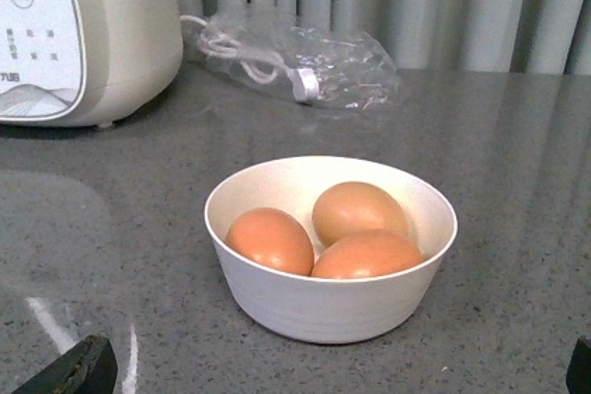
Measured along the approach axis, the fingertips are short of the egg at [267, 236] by 144 millimeters.
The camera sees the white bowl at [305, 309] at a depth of 230 millimeters.
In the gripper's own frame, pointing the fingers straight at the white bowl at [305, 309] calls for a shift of 1 millimeter left and 74 millimeters down.
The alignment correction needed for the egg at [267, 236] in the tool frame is 17 millimeters left and 61 millimeters down.
